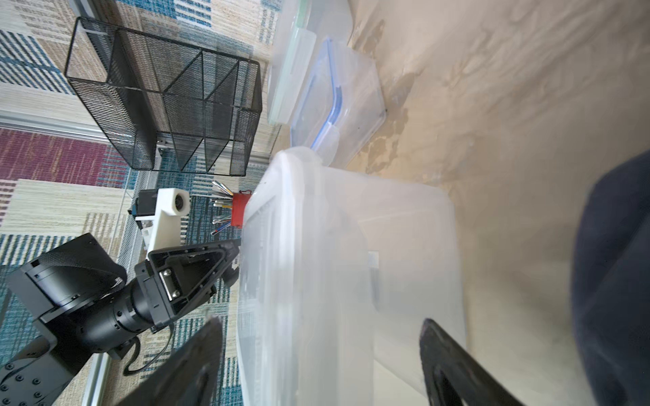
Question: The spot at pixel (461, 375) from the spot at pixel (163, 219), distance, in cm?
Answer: It's about 31.6 cm.

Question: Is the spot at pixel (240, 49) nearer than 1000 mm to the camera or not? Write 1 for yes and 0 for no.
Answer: 1

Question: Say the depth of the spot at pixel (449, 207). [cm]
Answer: The camera is 14.7 cm from the spot at pixel (449, 207).

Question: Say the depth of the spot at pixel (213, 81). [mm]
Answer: 550 mm, roughly.

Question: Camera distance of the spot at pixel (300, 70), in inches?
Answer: Somewhere near 12.2 in.

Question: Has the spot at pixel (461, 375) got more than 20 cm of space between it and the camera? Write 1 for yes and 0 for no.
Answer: 0

